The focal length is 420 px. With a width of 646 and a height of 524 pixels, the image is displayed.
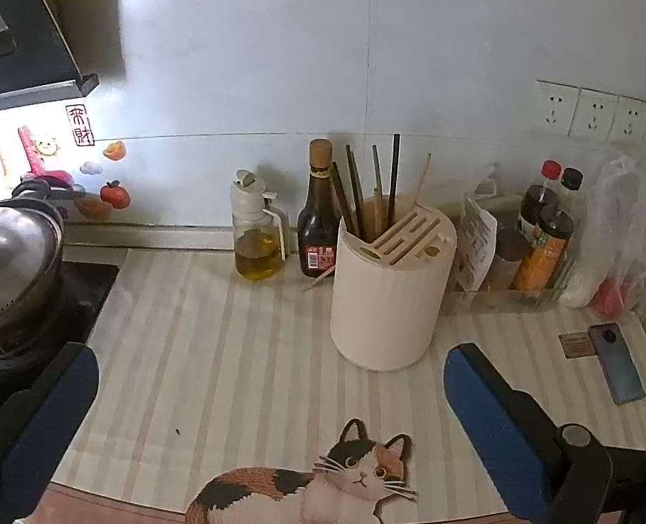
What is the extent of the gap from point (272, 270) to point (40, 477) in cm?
64.0

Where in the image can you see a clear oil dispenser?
(259, 231)

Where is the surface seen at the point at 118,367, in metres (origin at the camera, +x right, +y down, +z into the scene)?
(-0.304, 0.166, 0.568)

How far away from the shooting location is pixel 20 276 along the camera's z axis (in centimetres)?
49.4

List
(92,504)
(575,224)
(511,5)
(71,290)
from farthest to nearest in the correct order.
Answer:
(71,290)
(575,224)
(511,5)
(92,504)

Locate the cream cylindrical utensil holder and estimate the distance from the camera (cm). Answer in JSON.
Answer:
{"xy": [393, 300], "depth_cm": 48.4}

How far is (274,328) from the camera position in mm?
640

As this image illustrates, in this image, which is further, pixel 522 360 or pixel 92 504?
pixel 522 360

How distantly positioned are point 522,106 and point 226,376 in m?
0.60

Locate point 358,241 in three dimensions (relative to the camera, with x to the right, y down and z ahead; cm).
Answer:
(4.2, -2.4, 48.8)

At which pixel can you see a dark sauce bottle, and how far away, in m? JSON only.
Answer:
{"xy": [318, 224], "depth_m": 0.641}

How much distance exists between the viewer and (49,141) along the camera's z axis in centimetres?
60.2

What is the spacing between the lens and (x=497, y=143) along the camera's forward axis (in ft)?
2.01

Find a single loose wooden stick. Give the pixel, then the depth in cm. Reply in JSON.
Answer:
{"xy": [320, 282], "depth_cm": 71.2}

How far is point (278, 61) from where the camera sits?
0.53 meters

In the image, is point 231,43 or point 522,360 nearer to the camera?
point 231,43

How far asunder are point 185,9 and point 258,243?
0.37 m

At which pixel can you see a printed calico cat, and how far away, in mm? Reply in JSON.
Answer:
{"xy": [292, 506], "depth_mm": 447}

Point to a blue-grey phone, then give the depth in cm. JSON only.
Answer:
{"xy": [617, 365], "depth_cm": 57.6}

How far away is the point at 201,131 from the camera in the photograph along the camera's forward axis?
60.4 cm

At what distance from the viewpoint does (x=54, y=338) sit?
580 millimetres

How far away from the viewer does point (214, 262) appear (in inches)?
28.96

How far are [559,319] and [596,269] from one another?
11.4cm
